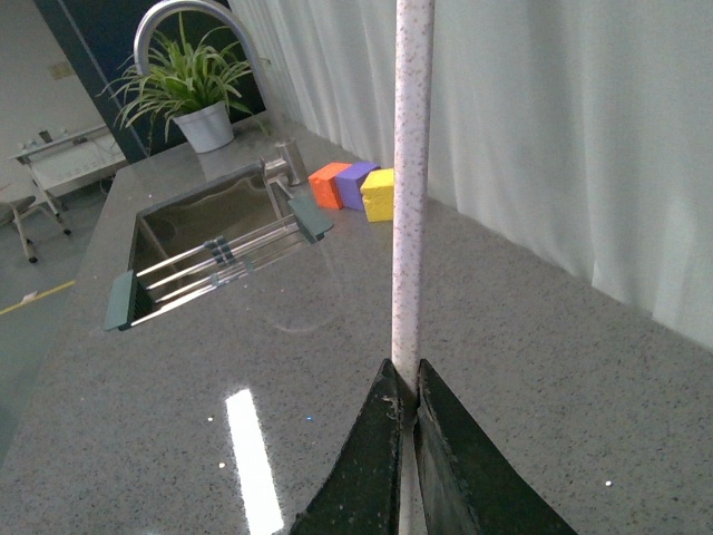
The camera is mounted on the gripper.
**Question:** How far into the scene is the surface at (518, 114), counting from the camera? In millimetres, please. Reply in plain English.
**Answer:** From the lens, the surface at (518, 114) is about 435 millimeters away.

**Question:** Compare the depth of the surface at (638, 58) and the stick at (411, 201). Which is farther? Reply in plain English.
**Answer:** Of the surface at (638, 58) and the stick at (411, 201), the one with the larger depth is the surface at (638, 58).

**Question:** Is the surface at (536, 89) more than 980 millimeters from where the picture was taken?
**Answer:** No

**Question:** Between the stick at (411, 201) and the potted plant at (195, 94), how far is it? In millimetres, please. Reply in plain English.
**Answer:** As the crow flies, the potted plant at (195, 94) to the stick at (411, 201) is 1319 millimeters.

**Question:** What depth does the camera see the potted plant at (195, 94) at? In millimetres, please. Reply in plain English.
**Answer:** The potted plant at (195, 94) sits 1221 millimeters from the camera.

